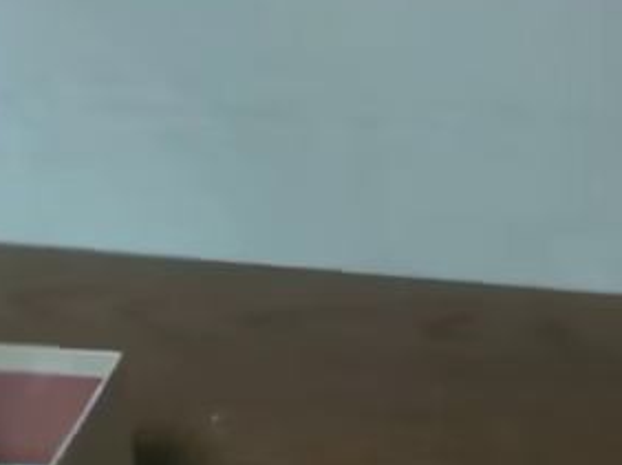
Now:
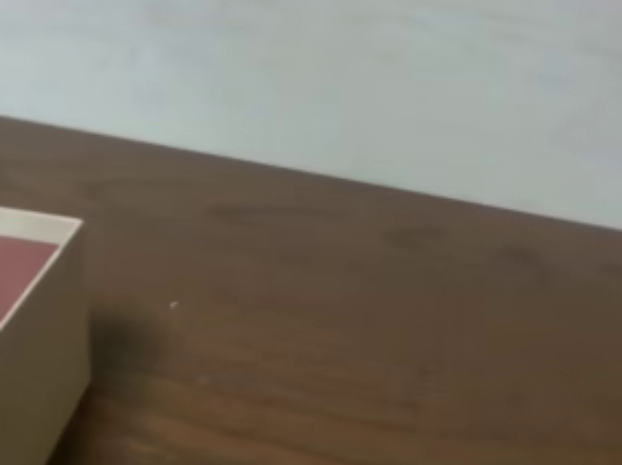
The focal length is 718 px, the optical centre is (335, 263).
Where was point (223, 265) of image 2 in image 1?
[259, 374]
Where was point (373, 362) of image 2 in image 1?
[413, 460]
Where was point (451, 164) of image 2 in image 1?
[471, 250]
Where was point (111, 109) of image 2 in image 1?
[141, 230]
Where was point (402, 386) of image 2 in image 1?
out of view
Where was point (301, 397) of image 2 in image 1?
out of view
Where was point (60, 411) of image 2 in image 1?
out of view
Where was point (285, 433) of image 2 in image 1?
out of view
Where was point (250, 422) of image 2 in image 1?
out of view
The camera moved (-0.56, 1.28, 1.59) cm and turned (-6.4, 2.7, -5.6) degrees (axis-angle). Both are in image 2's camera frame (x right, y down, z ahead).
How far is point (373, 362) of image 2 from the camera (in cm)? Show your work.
Same point in image 1: (413, 460)
Lens distortion: small
With the camera's turn undone = (413, 460) rotated by (6.4, -2.7, 5.6) degrees = (362, 380)
Parallax in y = 380 − 362 = 18 px
Pixels from centre = 380 − 263 = 117 px
Depth = (focal length × move down − pixels from centre × move ahead) / parallax = (718 × 1.28 − 117 × 1.59) / 18 = (919.04 − 186.03) / 18 = 733.01 / 18 = 40.7 cm
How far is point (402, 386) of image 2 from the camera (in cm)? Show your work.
Same point in image 1: out of view, so can't triangulate
Depth ≈ 39.3 cm
